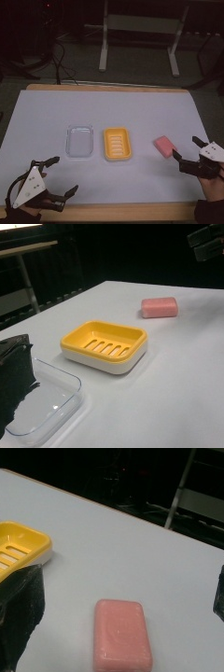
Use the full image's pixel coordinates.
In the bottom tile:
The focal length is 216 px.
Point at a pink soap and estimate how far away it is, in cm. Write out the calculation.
Location: (122, 644)
Endpoints: (93, 639), (148, 639)
Apparent size = 148 - 93 = 55 px
Actual size ~ 5.2 cm
Depth = focal length * actual size / apparent size = 216 * 5.2 / 55 = 20.4 cm
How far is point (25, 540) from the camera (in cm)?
32.0
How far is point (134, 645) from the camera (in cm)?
19.7
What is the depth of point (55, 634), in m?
0.23
